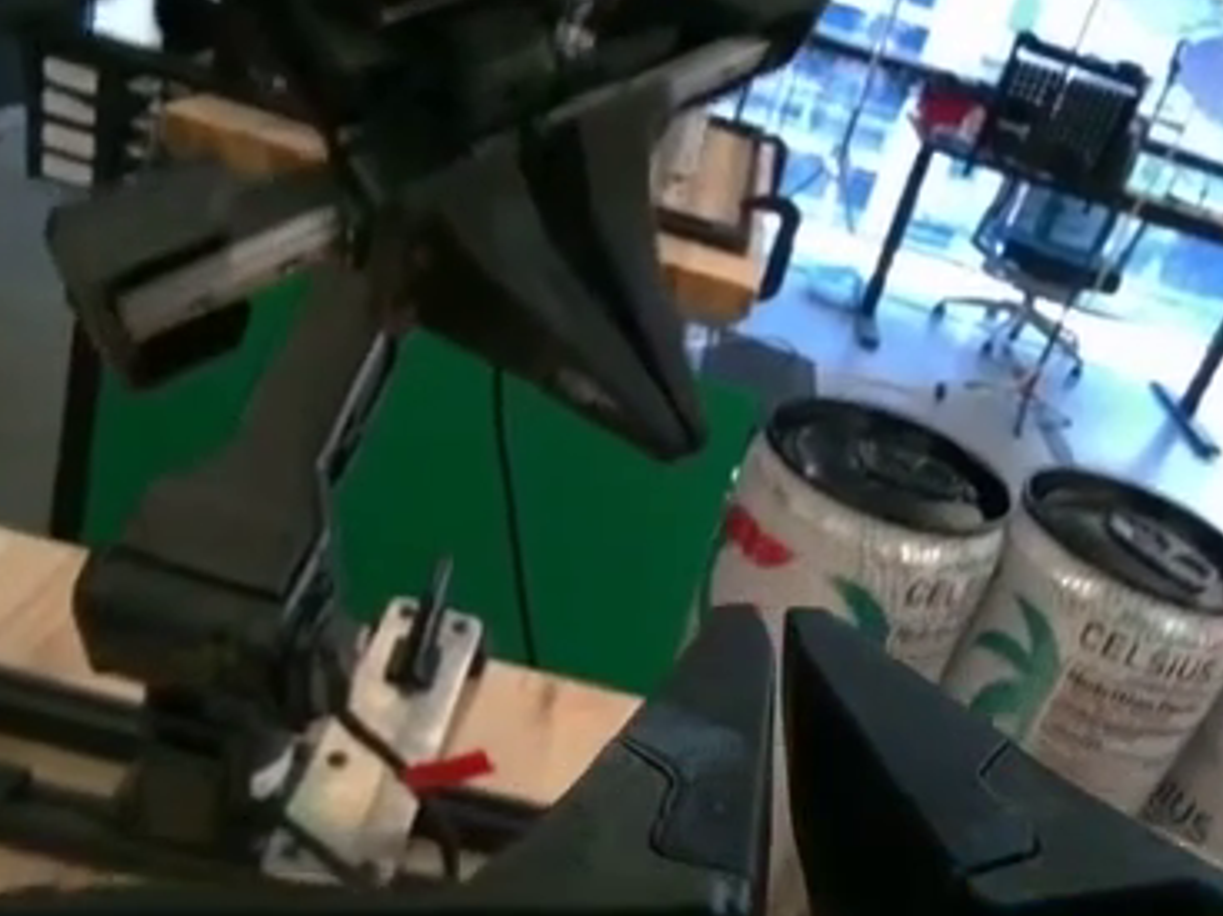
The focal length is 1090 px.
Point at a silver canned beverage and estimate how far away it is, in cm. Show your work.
Location: (1111, 631)
Endpoints: (1001, 568), (1215, 696)
Apparent size = sqrt((1215 - 1001)^2 + (696 - 568)^2) = 249 px
Actual size ≈ 5.1 cm
Distance = focal length * actual size / apparent size = 1090 * 5.1 / 249 = 22.3 cm
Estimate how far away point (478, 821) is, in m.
0.475
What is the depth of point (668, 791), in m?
0.068
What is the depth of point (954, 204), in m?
3.890
